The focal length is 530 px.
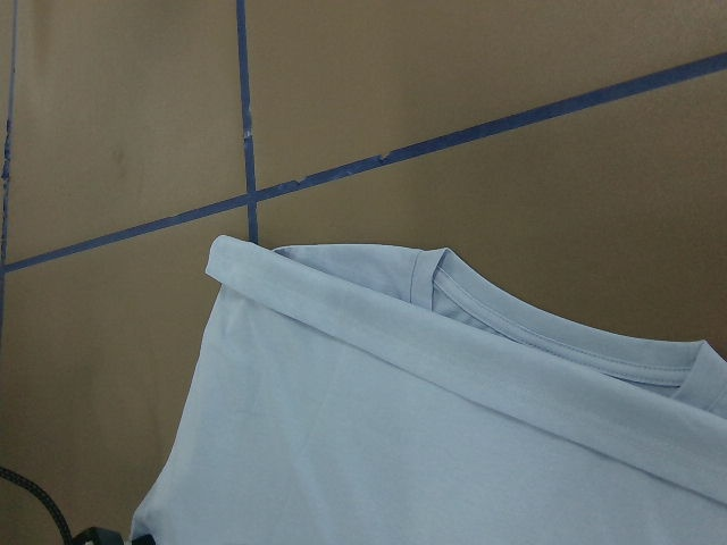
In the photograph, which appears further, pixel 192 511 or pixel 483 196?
pixel 192 511

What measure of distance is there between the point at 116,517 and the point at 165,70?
17.38 inches

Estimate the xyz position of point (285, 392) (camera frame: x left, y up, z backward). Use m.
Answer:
(0.058, -0.090, -0.387)

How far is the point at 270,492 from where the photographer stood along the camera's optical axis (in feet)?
1.231

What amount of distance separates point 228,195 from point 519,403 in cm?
30.8

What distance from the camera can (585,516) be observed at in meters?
0.283

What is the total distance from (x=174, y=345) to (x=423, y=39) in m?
0.339

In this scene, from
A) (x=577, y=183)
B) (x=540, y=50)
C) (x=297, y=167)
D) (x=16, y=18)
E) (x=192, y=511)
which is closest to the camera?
(x=577, y=183)

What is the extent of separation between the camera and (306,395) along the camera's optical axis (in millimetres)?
381

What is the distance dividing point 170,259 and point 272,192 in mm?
128

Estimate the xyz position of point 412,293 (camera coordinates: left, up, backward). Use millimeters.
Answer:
(-32, -15, -355)

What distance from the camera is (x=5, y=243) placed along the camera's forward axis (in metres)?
0.644

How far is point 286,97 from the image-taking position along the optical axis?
0.456 metres

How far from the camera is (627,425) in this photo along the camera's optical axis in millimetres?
273

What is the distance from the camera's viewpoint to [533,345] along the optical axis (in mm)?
304

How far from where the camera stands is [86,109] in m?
0.599

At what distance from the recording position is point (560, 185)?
1.110 feet

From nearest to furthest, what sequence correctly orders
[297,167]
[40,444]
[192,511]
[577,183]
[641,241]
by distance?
[641,241] < [577,183] < [192,511] < [297,167] < [40,444]

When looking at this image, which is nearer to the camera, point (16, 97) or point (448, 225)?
point (448, 225)

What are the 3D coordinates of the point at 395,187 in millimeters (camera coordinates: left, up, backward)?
(-23, 62, -394)

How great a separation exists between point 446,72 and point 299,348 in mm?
229

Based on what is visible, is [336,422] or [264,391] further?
[264,391]

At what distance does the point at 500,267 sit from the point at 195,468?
0.879ft
